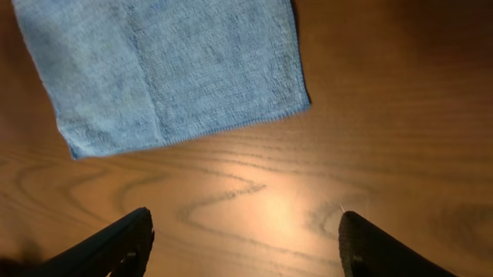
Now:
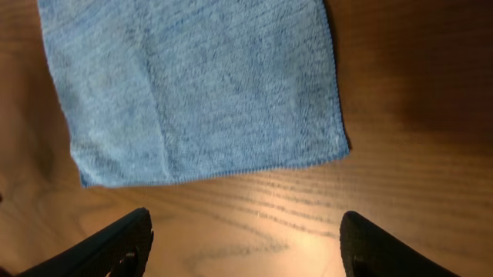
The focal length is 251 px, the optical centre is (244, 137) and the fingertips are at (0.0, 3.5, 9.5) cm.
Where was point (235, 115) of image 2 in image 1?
[217, 81]
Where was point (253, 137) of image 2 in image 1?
[234, 99]
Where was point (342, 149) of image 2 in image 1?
[304, 103]
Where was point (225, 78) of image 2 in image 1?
[207, 50]
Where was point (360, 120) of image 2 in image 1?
[317, 80]
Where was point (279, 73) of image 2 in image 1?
[253, 44]
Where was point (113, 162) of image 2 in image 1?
[104, 133]
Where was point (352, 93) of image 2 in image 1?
[310, 59]
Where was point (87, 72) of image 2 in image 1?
[69, 49]
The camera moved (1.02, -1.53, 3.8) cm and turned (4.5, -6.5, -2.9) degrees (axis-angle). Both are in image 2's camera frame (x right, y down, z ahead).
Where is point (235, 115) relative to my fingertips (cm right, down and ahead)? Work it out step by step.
In image 1: (217, 81)
Lens distortion: small
Corrected for the turn = (217, 81) rotated by (-4.5, 6.5, 2.9) degrees = (248, 101)
Parallax in y = 101 - 115 = -14 px
Pixels from centre = 101 - 137 = -36 px
Depth = (focal length × move down - pixels from centre × move ahead) / parallax = (251 × (-1.53) - (-36) × 3.8) / (-14) = (-384.03 - (-136.8)) / (-14) = -247.23 / (-14) = 17.7 cm
Right of the camera = (x - centre x) × depth / focal length = (235 - 244) × 17.7 / 251 = -0.6 cm
Down from the camera = (y - centre y) × depth / focal length = (115 - 137) × 17.7 / 251 = -1.6 cm
Offset = (right, down, depth) - fingertips = (-0.6, -1.6, 17.7) - (0.0, 3.5, 9.5) = (-0.6, -5.1, 8.2) cm
Would the fingertips close on that exact spot? no
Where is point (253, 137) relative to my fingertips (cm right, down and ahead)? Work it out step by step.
In image 1: (234, 99)
Lens distortion: small
Corrected for the turn = (234, 99) rotated by (-4.5, 6.5, 2.9) degrees = (264, 119)
Parallax in y = 119 - 137 = -18 px
Pixels from centre = 119 - 137 = -18 px
Depth = (focal length × move down - pixels from centre × move ahead) / parallax = (251 × (-1.53) - (-18) × 3.8) / (-18) = (-384.03 - (-68.4)) / (-18) = -315.63 / (-18) = 17.5 cm
Right of the camera = (x - centre x) × depth / focal length = (253 - 244) × 17.5 / 251 = 0.6 cm
Down from the camera = (y - centre y) × depth / focal length = (137 - 137) × 17.5 / 251 = 0.0 cm
Offset = (right, down, depth) - fingertips = (0.6, 0.0, 17.5) - (0.0, 3.5, 9.5) = (0.6, -3.5, 8.0) cm
Would the fingertips close on that exact spot? no
